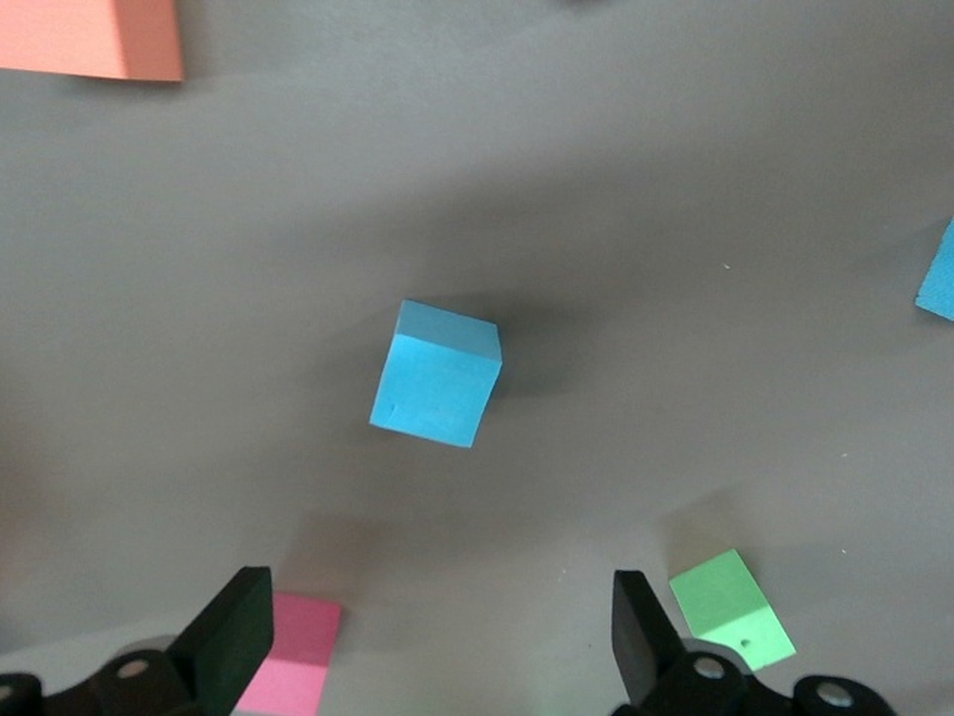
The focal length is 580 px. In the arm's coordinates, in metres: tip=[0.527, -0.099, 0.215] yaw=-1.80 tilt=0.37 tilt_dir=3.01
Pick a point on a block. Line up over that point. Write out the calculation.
Block: at (436, 375)
Going straight down, the gripper lands at: (450, 337)
Gap right in the picture: about -0.008 m
Gap up in the picture: about -0.017 m
Picture right, in the arm's axes = (cos(yaw), sin(yaw)) = (cos(-1.80), sin(-1.80)) = (-0.227, -0.974)
Picture up, in the arm's axes = (-sin(yaw), cos(yaw)) = (0.974, -0.227)
Move = gap right * picture right + gap up * picture up = -0.008 * (-0.227, -0.974) + (-0.017) * (0.974, -0.227) = (-0.015, 0.012) m
New position = tip + move = (0.527, -0.099) + (-0.015, 0.012) = (0.512, -0.087) m
Length of the move = sqrt((-0.015)^2 + 0.012^2) = 0.019 m
Lined up to begin with (within 0.02 m)? 0.019 < 0.02, so yes
